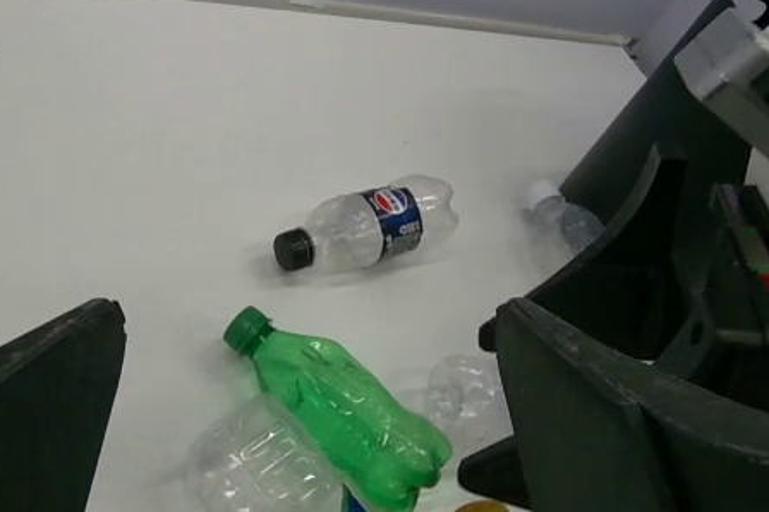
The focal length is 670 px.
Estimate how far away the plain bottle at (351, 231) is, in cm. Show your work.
Physical size ≈ 14.7 cm
Endpoints: (274, 254), (451, 203)
Apparent size = √((451 - 274)² + (254 - 203)²) = 184 px
Distance from the camera = focal length × physical size / apparent size = 670 × 14.7 / 184 = 53.5 cm
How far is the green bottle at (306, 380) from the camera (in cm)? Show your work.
Physical size ≈ 15.6 cm
Endpoints: (235, 317), (428, 487)
Apparent size = √((428 - 235)² + (487 - 317)²) = 257 px
Distance from the camera = focal length × physical size / apparent size = 670 × 15.6 / 257 = 40.7 cm
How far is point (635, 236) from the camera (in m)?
0.274
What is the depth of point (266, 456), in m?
0.374
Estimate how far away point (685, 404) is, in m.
0.083
